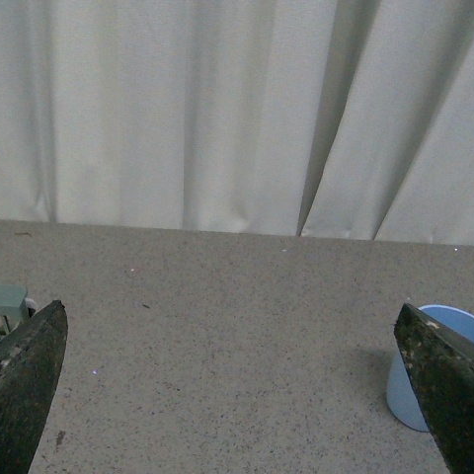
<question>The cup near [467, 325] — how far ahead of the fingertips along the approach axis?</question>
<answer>around 19.1 cm</answer>
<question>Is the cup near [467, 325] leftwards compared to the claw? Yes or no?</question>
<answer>no</answer>
